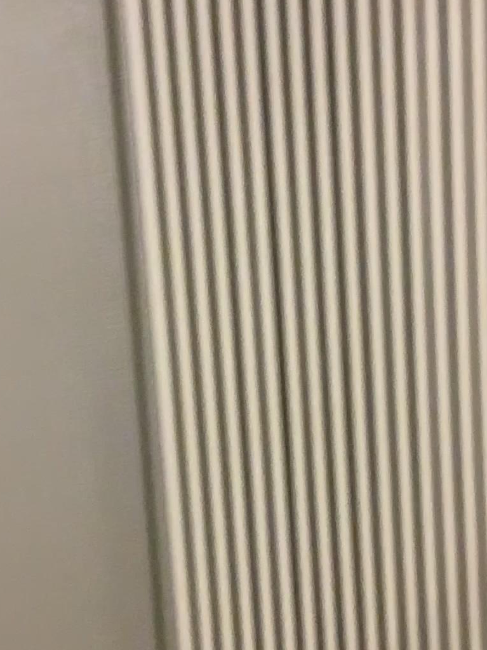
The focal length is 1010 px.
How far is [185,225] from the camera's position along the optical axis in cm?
209

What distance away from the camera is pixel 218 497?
221 cm

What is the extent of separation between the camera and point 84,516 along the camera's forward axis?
7.64 feet

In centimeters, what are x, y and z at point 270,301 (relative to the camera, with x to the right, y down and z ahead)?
(6, -5, 212)

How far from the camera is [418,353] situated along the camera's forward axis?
214 centimetres

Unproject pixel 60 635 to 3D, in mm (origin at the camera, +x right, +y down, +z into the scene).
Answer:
(-427, 726, 2380)

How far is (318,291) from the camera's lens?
2.11 meters

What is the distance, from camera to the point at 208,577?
7.39 ft

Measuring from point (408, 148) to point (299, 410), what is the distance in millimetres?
610

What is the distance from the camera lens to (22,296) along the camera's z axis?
2.26m

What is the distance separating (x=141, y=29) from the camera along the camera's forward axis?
6.67ft

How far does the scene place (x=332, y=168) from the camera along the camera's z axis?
2082mm

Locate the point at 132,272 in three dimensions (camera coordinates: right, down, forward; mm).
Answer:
(-244, -114, 2227)
